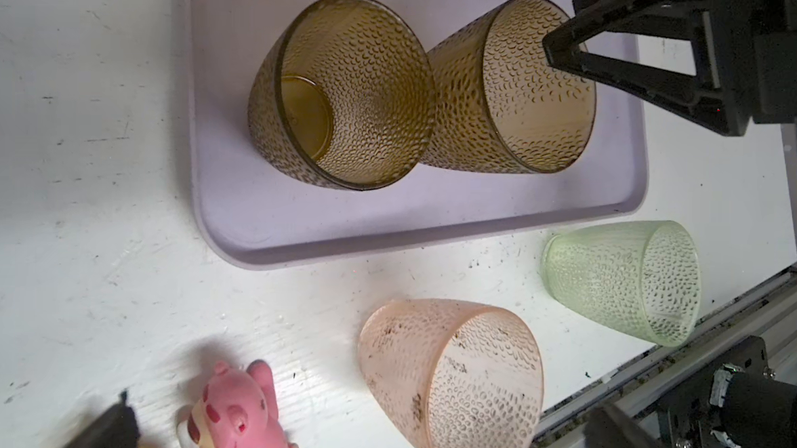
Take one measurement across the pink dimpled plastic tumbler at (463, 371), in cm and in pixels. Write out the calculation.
Physical size ≈ 7.4 cm
Edges: (402, 432), (518, 317)
Size in the image = √((518 − 402)² + (432 − 317)²) = 163 px
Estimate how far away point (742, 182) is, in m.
0.518
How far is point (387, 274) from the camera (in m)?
0.278
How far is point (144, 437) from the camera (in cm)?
20.7
